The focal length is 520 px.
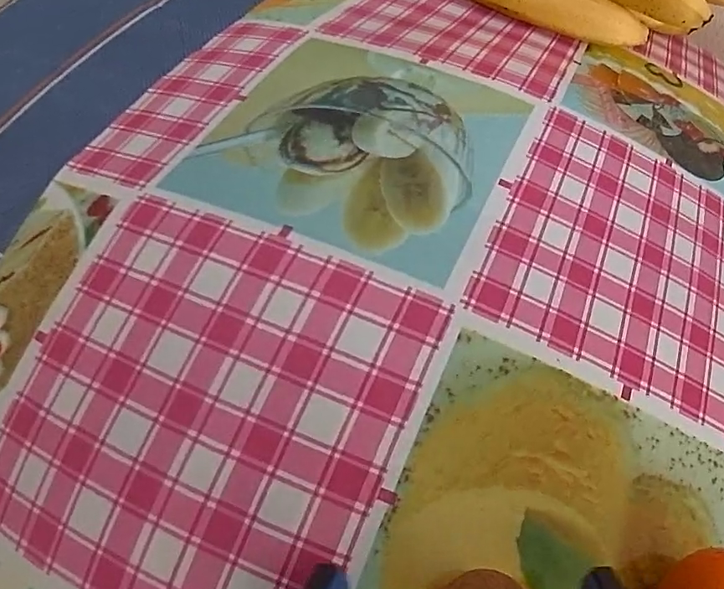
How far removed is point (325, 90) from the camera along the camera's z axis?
0.211 m

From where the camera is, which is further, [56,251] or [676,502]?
[56,251]

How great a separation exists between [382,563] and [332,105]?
172 millimetres

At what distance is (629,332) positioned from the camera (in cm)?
15.8

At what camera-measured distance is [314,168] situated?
0.609 ft

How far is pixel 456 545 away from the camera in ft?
0.397

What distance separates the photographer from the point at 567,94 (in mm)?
225

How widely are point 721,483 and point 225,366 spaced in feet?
0.535

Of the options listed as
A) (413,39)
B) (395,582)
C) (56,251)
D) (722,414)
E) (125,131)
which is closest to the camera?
(395,582)

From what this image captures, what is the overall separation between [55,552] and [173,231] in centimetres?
10.7

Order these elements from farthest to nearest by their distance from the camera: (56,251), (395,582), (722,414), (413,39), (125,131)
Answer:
1. (413,39)
2. (125,131)
3. (56,251)
4. (722,414)
5. (395,582)

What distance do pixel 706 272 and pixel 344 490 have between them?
0.165m

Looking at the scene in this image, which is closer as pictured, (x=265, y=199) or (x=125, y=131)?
(x=265, y=199)

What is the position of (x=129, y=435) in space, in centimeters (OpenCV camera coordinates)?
(-6.8, 3.5, 13.4)

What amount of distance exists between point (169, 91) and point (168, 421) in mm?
154

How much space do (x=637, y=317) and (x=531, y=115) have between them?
0.104 metres

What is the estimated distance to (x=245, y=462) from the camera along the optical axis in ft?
0.430

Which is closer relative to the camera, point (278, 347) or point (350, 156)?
point (278, 347)

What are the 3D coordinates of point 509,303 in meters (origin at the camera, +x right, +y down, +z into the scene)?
(0.046, 0.002, 0.160)

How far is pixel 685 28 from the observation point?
0.912ft

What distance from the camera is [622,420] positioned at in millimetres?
141

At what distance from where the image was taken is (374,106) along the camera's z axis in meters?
0.206

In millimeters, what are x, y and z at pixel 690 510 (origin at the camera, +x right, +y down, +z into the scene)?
(103, 63, 126)
